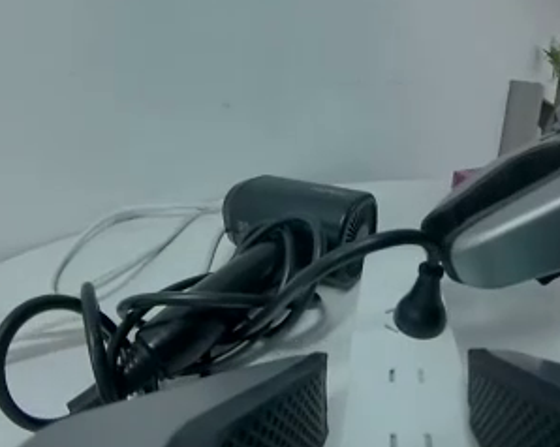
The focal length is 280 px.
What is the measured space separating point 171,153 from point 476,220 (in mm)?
364

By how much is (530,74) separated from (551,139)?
1334mm

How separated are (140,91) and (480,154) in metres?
0.95

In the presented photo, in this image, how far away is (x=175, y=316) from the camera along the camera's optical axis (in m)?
0.14

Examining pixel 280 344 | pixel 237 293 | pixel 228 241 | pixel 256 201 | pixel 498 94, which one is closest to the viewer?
pixel 237 293

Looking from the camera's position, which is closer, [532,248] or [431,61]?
[532,248]

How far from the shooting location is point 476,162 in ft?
2.55

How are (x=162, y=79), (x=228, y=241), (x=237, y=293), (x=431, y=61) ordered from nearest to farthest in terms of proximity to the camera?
(x=237, y=293) → (x=228, y=241) → (x=162, y=79) → (x=431, y=61)

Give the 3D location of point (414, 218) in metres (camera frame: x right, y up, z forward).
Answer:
(0.161, 0.006, 0.318)

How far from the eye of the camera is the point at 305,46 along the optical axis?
1.295 feet

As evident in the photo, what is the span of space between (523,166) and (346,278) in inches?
5.45

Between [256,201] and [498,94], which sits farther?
[498,94]

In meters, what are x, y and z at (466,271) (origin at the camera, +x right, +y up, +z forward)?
(0.066, -0.018, 0.086)

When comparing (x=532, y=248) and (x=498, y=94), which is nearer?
(x=532, y=248)

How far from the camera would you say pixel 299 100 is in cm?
42.5

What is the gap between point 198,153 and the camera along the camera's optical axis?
0.39m

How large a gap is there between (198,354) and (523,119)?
1.18m

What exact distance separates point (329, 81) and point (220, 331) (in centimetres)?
41.9

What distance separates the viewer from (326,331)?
0.576ft

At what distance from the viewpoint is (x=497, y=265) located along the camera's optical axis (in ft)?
0.26

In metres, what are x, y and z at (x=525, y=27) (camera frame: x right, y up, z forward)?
(0.887, 0.814, 0.686)

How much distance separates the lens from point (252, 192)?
0.776 ft

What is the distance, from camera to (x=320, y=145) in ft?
1.54
